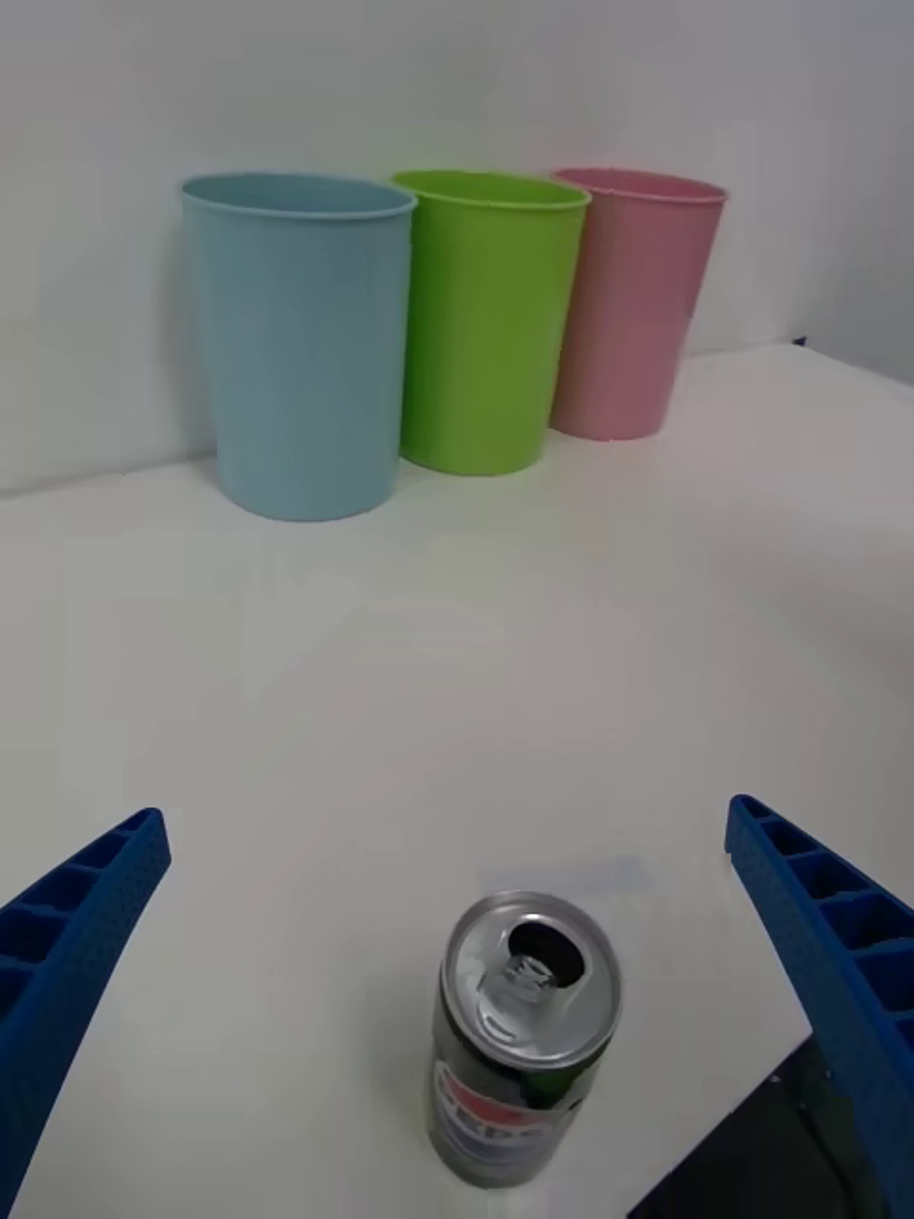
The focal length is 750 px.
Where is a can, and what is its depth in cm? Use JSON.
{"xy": [524, 1039], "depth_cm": 20.3}
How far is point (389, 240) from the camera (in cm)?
49.7
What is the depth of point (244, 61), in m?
0.527
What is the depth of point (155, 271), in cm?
57.1
